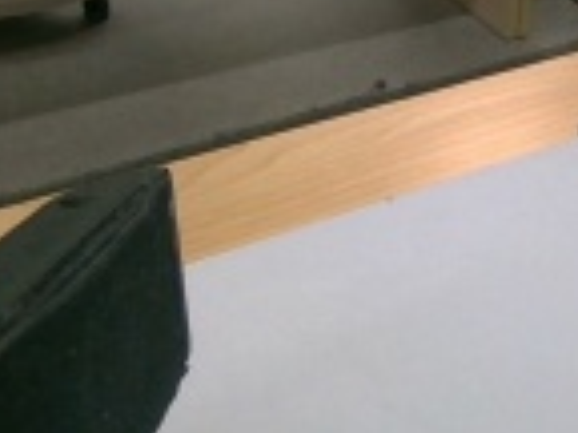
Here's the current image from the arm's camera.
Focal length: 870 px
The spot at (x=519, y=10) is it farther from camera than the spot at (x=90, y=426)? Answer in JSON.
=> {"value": true}
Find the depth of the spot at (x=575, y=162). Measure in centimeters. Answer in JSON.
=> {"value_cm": 37.9}
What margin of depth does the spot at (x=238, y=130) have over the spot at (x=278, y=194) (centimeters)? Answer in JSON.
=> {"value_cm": 112.6}
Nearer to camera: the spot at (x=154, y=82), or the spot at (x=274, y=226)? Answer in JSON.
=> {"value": "spot at (x=274, y=226)"}
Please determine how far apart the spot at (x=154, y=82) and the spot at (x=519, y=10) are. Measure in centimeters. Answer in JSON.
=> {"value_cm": 72.2}
